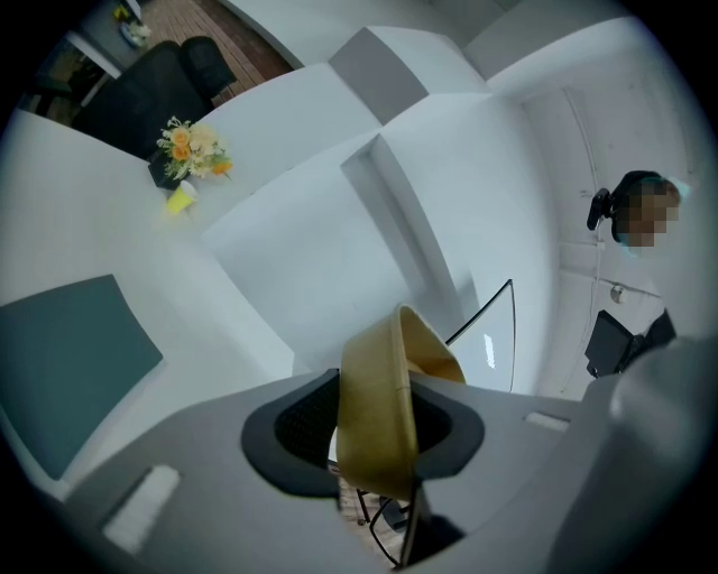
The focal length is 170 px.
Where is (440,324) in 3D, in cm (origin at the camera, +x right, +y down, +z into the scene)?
(49.9, 23.0, 96.4)

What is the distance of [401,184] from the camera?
62.8cm

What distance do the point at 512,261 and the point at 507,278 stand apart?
112mm

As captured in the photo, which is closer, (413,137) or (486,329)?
(413,137)

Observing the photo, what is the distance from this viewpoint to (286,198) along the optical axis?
61.5 centimetres

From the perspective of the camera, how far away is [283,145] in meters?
0.414

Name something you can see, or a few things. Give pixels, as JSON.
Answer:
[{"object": "tan wall", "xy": [375, 416]}]

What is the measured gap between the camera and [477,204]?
0.684 m

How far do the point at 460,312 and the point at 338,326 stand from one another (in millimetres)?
638

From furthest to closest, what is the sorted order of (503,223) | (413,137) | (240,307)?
(503,223), (413,137), (240,307)

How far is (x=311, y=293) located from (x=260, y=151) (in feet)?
1.858

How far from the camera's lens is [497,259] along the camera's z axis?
2.619ft

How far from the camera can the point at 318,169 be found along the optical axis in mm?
565

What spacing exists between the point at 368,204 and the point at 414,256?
1.098ft

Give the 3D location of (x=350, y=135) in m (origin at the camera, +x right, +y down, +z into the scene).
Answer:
(-0.026, -0.510, 0.456)

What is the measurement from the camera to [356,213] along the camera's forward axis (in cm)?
70.3

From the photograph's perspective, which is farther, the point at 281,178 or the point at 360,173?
the point at 360,173

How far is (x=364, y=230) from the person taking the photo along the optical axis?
72.8 centimetres
